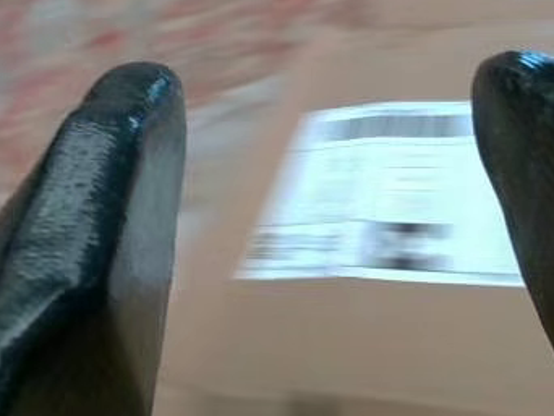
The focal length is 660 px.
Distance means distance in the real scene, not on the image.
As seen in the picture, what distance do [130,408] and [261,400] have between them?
113 millimetres

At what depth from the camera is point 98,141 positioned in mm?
67

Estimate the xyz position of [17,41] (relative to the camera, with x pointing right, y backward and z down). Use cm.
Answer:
(-16.9, -41.7, -10.9)

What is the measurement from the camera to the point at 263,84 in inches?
12.72

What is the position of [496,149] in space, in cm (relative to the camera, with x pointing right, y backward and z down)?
(3.1, -9.3, -0.8)

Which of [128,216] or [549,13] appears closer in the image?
[128,216]

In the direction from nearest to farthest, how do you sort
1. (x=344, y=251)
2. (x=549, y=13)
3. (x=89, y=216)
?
(x=89, y=216)
(x=344, y=251)
(x=549, y=13)

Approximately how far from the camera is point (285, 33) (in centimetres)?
37.0

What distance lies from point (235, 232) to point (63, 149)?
170 millimetres

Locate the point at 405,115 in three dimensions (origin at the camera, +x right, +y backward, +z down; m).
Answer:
(0.053, -0.269, -0.039)

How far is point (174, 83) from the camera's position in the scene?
0.09 m

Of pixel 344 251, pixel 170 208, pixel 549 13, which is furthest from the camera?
pixel 549 13

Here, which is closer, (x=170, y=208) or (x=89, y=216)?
(x=89, y=216)

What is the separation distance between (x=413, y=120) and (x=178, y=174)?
0.630 feet

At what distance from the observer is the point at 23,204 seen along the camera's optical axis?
62mm

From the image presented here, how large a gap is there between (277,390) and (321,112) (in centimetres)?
14.4

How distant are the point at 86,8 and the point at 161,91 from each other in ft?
1.33

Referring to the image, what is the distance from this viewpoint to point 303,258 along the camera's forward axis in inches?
8.48

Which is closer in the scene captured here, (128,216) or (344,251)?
(128,216)

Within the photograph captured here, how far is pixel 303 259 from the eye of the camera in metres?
0.21

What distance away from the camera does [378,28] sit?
14.03 inches

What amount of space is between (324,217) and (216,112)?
104mm

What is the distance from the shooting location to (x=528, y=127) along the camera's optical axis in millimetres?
79
